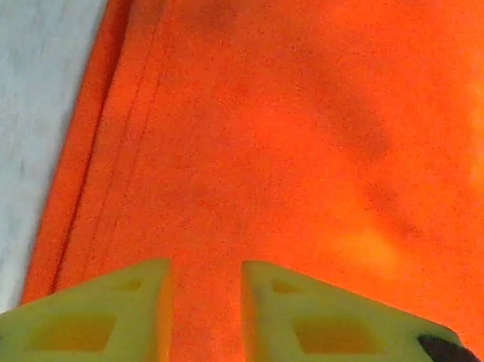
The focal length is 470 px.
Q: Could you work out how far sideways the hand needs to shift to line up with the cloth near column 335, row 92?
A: Right by 0.051 m.
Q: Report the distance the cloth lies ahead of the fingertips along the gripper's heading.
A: 0.105 m.
